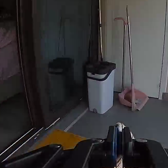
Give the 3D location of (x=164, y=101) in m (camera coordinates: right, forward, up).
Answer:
(0.795, 1.791, -0.174)

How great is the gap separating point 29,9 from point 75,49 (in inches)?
32.75

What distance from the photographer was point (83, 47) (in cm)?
195.1

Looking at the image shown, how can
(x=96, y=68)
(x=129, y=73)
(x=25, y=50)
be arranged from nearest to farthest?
(x=25, y=50)
(x=96, y=68)
(x=129, y=73)

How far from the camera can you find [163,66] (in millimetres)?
1713

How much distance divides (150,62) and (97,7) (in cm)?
75.2

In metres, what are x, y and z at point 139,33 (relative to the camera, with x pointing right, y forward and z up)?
(0.505, 1.703, 0.482)

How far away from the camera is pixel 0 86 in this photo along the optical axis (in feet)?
5.654

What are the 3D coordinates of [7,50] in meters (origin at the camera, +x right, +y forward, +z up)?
(-0.727, 1.697, 0.306)

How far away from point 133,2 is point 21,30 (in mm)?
1066

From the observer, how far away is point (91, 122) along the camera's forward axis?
154.7 centimetres

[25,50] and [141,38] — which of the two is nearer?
[25,50]

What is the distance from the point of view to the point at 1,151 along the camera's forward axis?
1.171 meters

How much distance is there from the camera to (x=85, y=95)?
6.197 feet

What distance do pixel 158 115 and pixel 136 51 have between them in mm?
636

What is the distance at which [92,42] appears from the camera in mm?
1955

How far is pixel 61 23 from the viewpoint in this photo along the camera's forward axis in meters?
1.623

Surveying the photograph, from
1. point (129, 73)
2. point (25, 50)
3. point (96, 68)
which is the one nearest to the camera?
point (25, 50)

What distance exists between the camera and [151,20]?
5.288 feet

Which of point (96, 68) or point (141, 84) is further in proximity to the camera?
point (141, 84)

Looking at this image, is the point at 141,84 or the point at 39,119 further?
the point at 141,84

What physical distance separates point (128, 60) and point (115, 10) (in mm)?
504

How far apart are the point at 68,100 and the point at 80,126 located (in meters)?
0.311
